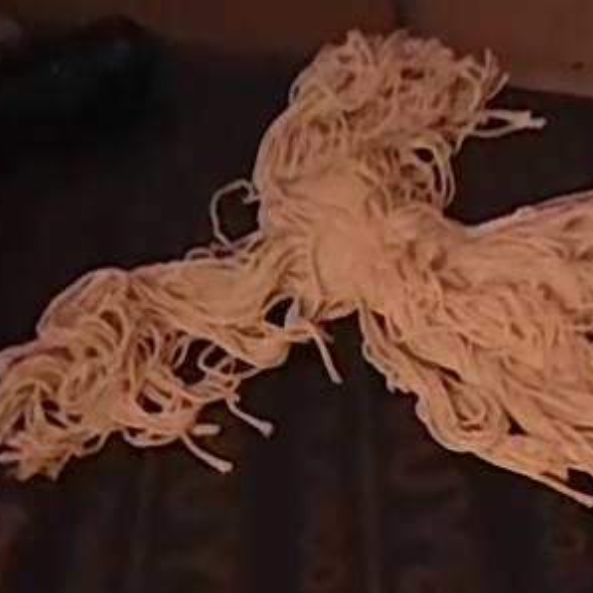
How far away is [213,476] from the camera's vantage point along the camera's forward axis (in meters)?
0.432

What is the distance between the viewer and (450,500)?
396 millimetres

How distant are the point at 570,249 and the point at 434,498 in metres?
0.137

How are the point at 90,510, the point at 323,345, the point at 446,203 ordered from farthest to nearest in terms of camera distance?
the point at 446,203, the point at 323,345, the point at 90,510

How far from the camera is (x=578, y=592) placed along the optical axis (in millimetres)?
360

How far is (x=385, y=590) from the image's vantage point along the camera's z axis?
1.219ft

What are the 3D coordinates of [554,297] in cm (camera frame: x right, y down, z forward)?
(10.2, 0.0, 45.1)

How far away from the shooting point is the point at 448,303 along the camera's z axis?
1.484 feet

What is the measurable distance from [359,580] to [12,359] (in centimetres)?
19.3

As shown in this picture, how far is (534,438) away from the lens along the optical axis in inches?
16.00

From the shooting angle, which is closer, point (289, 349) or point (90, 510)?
point (90, 510)

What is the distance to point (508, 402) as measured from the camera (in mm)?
422

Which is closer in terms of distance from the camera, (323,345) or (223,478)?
(223,478)

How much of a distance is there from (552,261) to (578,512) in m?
0.123

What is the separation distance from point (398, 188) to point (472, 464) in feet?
0.500

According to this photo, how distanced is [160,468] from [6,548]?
61 mm

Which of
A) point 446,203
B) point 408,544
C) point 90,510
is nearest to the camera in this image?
point 408,544

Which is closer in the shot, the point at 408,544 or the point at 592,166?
the point at 408,544

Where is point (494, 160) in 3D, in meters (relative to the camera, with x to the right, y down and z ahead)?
(0.101, -0.069, 0.593)

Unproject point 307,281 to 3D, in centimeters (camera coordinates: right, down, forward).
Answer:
(0.5, -0.6, 49.8)

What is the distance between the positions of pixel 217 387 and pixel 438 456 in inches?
3.99

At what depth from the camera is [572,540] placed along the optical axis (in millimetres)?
375

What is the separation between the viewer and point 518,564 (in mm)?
371
